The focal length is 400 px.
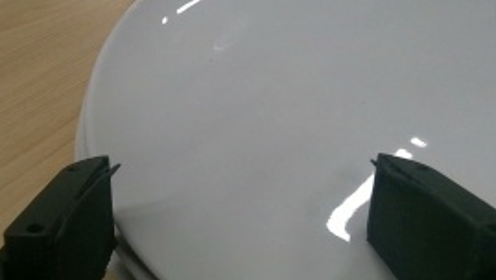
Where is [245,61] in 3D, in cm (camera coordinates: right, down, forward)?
(-0.1, -3.0, 15.8)

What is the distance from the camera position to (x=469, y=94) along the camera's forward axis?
138 millimetres

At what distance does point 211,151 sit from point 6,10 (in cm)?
19.3

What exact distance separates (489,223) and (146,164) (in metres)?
0.081

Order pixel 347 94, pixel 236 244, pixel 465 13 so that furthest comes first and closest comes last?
pixel 465 13 > pixel 347 94 > pixel 236 244

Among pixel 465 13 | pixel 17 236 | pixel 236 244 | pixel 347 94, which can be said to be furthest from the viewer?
pixel 465 13

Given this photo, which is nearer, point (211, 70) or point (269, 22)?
point (211, 70)

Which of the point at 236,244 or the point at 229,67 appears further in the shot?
the point at 229,67

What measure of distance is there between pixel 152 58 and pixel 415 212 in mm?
112

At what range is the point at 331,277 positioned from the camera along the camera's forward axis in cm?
8.9

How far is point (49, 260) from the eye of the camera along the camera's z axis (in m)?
0.061

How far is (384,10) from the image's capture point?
17.7cm

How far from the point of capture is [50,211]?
0.222ft

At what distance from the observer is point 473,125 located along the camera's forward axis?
0.125m

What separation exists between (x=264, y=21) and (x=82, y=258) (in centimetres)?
12.9

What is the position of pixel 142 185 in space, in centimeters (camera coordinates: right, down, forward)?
(-2.9, 1.2, 10.6)

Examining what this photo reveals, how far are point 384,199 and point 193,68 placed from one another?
3.52 inches

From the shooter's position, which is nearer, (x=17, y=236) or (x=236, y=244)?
(x=17, y=236)

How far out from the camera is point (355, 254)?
0.093 metres

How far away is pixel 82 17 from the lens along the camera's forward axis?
21.7 cm

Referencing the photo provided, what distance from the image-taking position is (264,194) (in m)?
0.105

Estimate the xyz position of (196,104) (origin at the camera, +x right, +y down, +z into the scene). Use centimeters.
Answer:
(-1.8, -1.2, 13.7)
